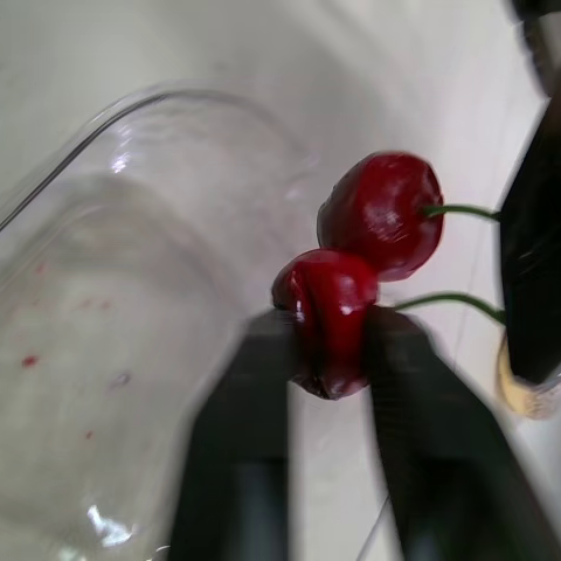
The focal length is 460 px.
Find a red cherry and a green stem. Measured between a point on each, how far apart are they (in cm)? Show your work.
Red cherry: pixel (372, 216), depth ≈ 9.9 cm
Green stem: pixel (444, 209), depth ≈ 10.3 cm
Difference in the image plane ≈ 1.7 cm
Depth difference = 10.3 − 9.9 = 0.4 cm
Straight-line distance = √(difference in the image plane² + depth difference²) = √(1.7² + 0.4²) = 1.7 cm
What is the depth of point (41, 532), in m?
0.158
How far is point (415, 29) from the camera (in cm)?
25.4
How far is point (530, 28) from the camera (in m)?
0.103
